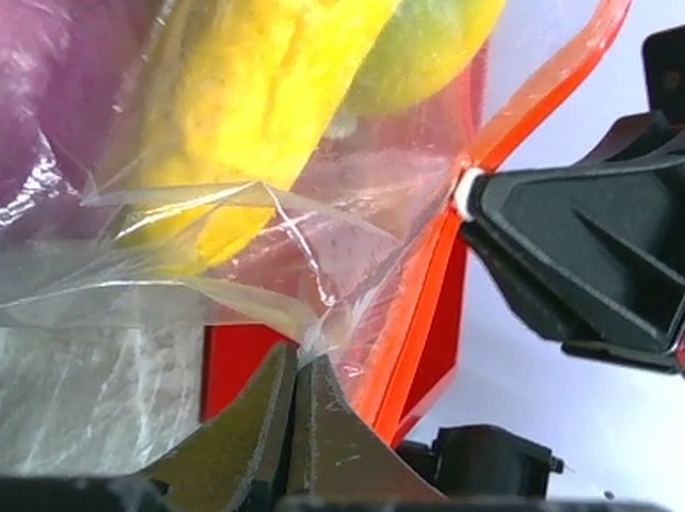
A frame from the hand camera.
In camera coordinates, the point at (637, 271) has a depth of 22.9 centimeters.
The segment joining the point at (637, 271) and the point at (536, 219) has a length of 4.5 centimeters.
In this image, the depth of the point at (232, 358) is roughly 31.8 centimeters.
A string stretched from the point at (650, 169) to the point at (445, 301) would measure 31.7 centimeters.
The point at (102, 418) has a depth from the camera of 26.0 centimeters.
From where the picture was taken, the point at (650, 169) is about 22.9 centimeters away.
